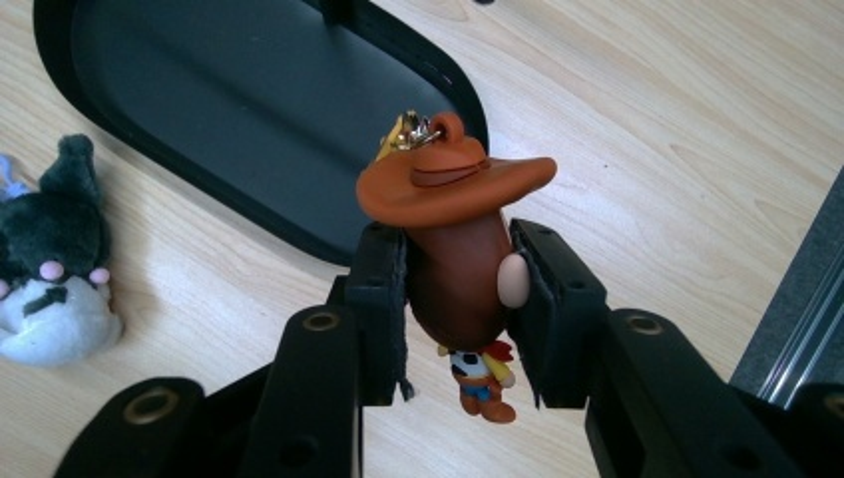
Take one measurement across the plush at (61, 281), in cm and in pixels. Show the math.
Physical size ≈ 13.1 cm
Edges: (61, 138), (61, 363)
Size in pixels = 363 − 138 = 225 px
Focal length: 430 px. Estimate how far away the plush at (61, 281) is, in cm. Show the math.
Distance = focal length × physical size ÷ size in pixels = 430 × 13.1 ÷ 225 = 25.0 cm
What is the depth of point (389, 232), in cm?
9.6
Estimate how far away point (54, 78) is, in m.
0.268
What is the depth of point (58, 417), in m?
0.278
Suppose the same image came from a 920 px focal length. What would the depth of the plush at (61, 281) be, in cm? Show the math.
Distance = focal length × physical size ÷ size in pixels = 920 × 13.1 ÷ 225 = 53.6 cm
